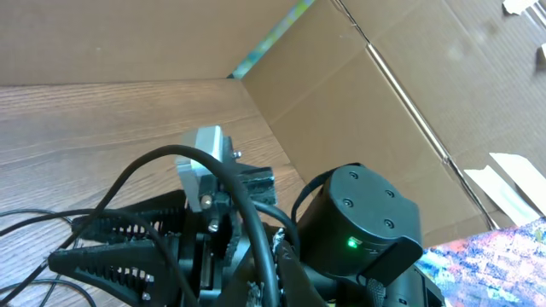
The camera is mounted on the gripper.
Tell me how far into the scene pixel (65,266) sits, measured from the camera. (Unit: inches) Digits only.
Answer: 6.8
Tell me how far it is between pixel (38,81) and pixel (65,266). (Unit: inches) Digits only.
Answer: 22.2
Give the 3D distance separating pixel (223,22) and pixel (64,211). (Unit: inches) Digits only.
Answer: 21.9
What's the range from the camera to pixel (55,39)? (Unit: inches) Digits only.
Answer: 19.8
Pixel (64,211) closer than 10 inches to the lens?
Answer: No.
